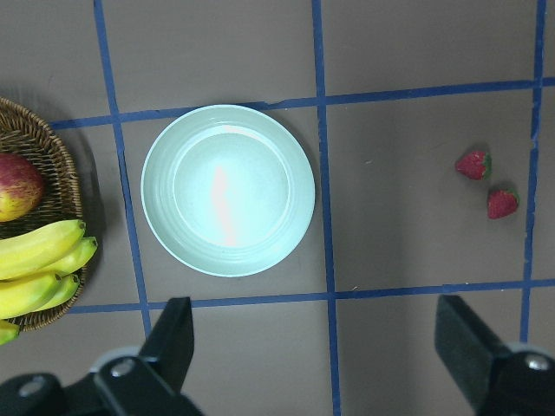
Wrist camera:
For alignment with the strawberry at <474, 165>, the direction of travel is right.
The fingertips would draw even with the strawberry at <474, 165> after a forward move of 299 mm.
